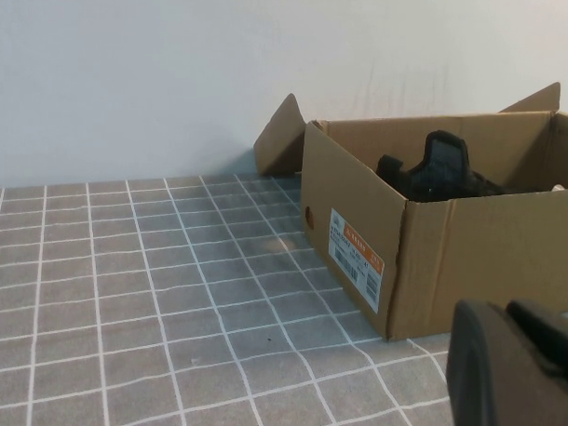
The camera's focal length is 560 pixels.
Determine the distance from the surface at (156,257) to the surface at (196,193). Tell me briefly.
Around 167 mm, point to point.

Of the surface at (397,377) and the surface at (156,257), which one is farther from the camera? Answer in a sentence.
The surface at (156,257) is further.

Looking at this photo, what's the depth of the surface at (280,202)? Tell me briefly.
About 706 mm.

Which has the larger distance to the camera, the surface at (527,360) or the surface at (63,194)? Answer in a sentence.
The surface at (63,194), it's more distant.

What's the extra depth of the surface at (196,193) beyond the surface at (29,299)? Tell me briefly.
Something like 226 mm.

